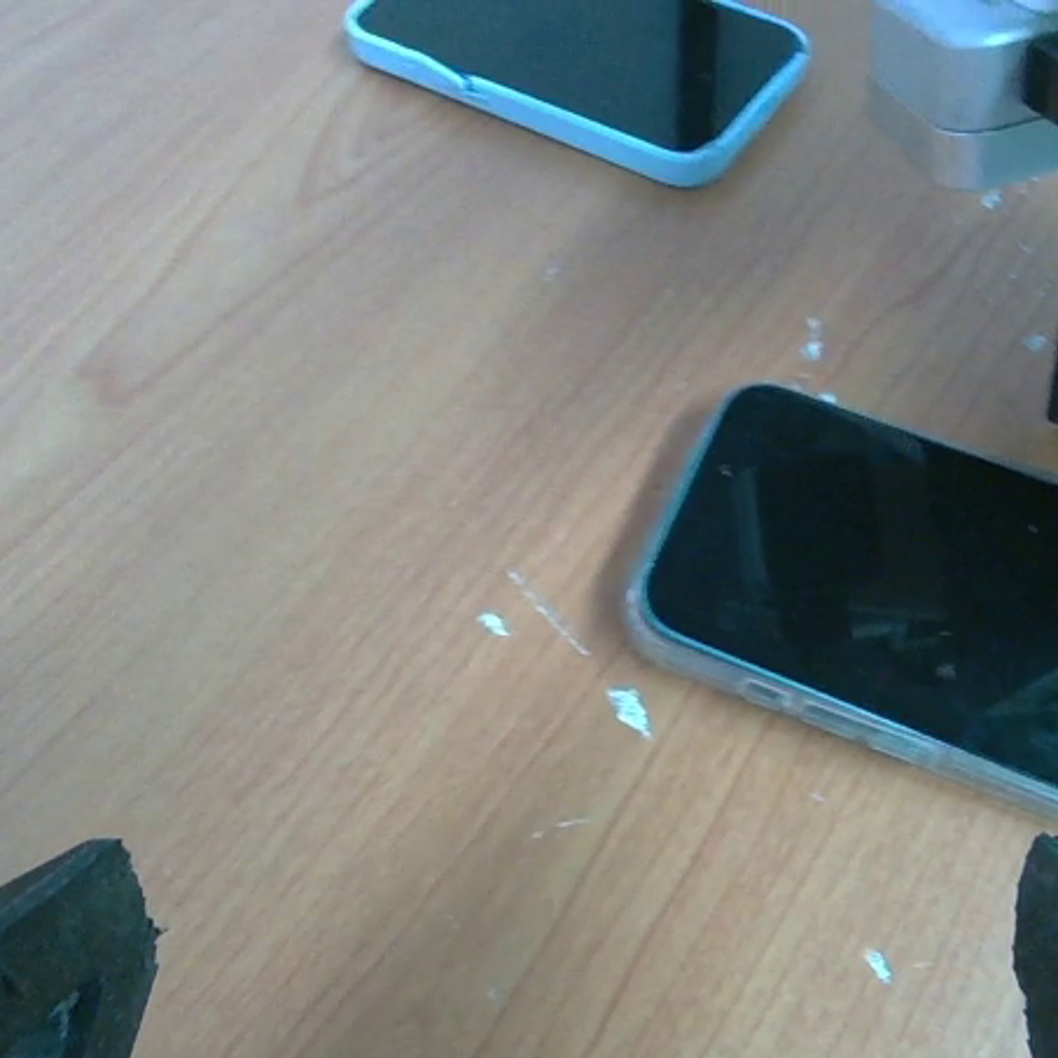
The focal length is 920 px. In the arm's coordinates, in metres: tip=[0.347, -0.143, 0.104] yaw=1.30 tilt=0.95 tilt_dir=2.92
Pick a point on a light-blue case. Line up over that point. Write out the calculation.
Light-blue case: pixel (585, 71)
Spot straight below the gripper: (610, 982)
Error right in the picture ≈ -0.003 m
Error up in the picture ≈ 0.268 m
Picture right, in the arm's axes = (cos(yaw), sin(yaw)) = (cos(1.30), sin(1.30)) = (0.267, 0.964)
Picture up, in the arm's axes = (-sin(yaw), cos(yaw)) = (-0.964, 0.267)
Move = error right * picture right + error up * picture up = -0.003 * (0.267, 0.964) + 0.268 * (-0.964, 0.267) = (-0.259, 0.069) m
New position = tip + move = (0.347, -0.143) + (-0.259, 0.069) = (0.088, -0.074) m
Distance to move = sqrt((-0.259)^2 + 0.069^2) = 0.268 m
Already lined up (within 0.02 m)? 0.268 >= 0.02, so no
